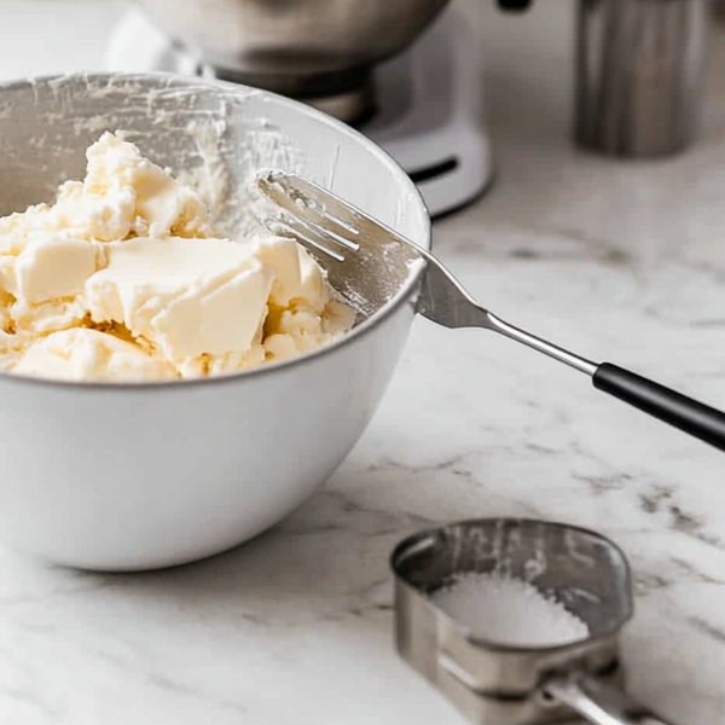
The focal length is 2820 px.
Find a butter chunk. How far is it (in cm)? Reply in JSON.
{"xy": [184, 295], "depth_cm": 115.1}
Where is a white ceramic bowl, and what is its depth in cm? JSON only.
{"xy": [102, 431], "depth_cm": 108.6}
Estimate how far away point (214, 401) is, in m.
1.087
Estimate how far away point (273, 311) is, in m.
1.181
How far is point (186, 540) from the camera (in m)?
1.134
